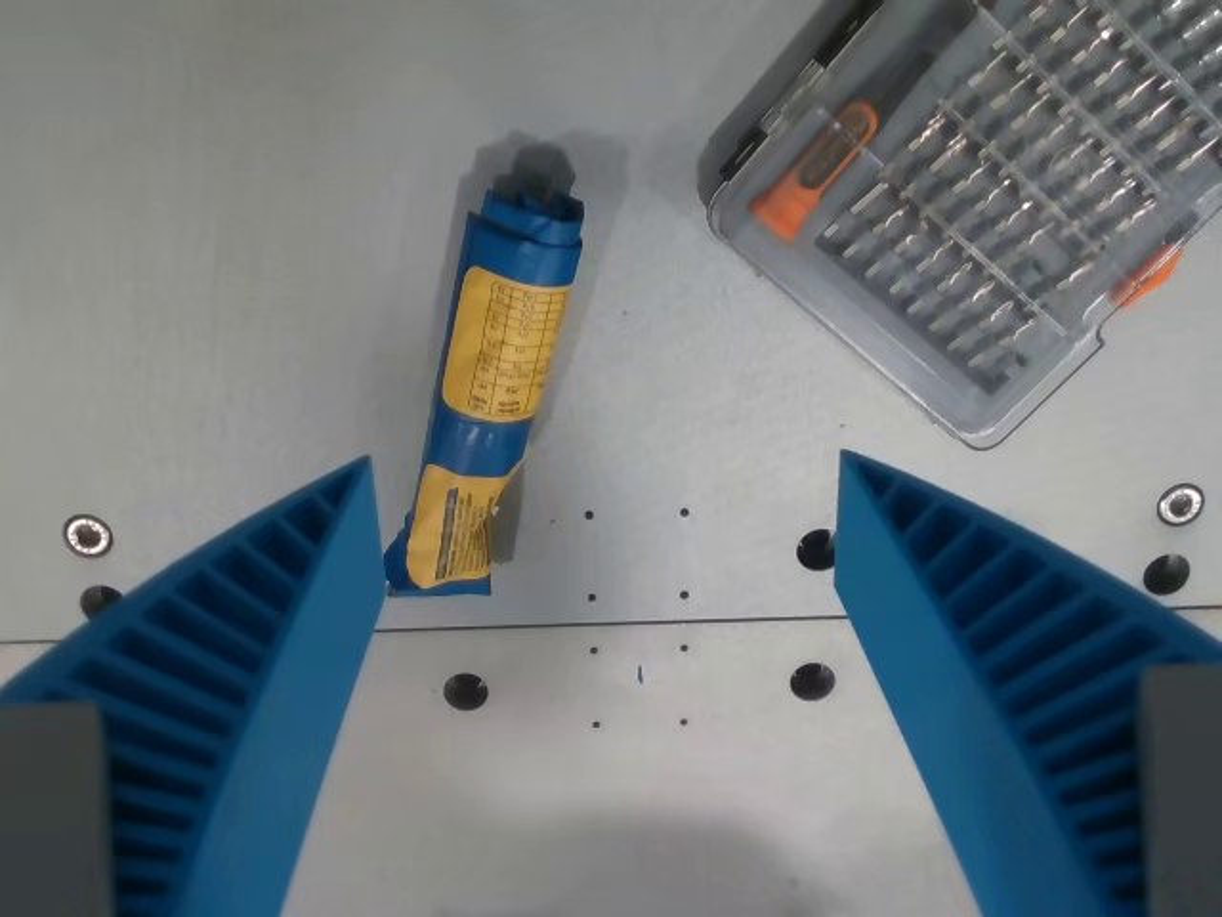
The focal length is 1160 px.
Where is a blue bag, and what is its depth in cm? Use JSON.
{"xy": [493, 383], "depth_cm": 37.5}
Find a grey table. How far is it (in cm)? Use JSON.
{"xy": [191, 230], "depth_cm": 38.4}
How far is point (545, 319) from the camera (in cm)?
36.8
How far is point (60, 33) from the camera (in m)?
0.357
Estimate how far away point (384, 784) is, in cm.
48.7
